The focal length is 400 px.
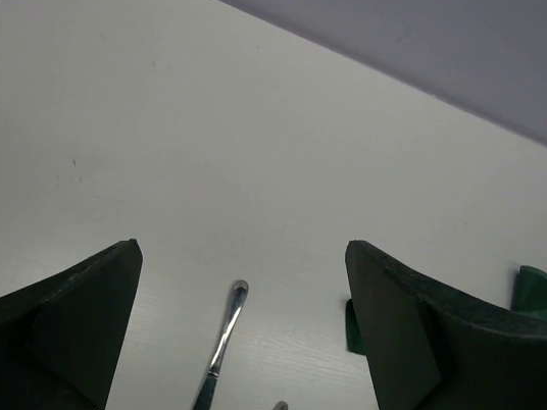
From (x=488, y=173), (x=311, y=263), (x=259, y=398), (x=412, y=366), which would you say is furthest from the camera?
(x=488, y=173)

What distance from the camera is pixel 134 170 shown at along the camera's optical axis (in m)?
0.42

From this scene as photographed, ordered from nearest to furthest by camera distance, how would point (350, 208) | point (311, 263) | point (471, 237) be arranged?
1. point (311, 263)
2. point (350, 208)
3. point (471, 237)

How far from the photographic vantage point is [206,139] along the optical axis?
466 millimetres

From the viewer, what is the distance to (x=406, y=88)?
2.010 ft

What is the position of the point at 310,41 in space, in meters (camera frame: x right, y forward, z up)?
(0.053, 0.575, 0.235)

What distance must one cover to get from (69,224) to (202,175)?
147 mm

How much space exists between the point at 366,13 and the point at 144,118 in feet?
1.03

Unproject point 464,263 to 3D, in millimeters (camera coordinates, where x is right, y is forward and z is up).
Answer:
(255, 540, -78)

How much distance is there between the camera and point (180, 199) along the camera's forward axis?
432 millimetres

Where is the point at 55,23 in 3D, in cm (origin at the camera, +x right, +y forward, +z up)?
(-25.1, 44.6, 20.8)

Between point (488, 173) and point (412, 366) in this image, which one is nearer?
point (412, 366)

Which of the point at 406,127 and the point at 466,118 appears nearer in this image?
the point at 406,127

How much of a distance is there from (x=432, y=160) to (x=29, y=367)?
583 mm

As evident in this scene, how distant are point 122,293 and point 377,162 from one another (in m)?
0.46

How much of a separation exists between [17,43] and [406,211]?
0.51 meters

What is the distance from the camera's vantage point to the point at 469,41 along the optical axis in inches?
20.64

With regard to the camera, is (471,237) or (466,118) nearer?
(471,237)

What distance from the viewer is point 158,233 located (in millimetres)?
412

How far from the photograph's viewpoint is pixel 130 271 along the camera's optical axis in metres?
0.14

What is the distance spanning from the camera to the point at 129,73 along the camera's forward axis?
0.46 meters

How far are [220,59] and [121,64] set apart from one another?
123 millimetres

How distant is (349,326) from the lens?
45.2cm
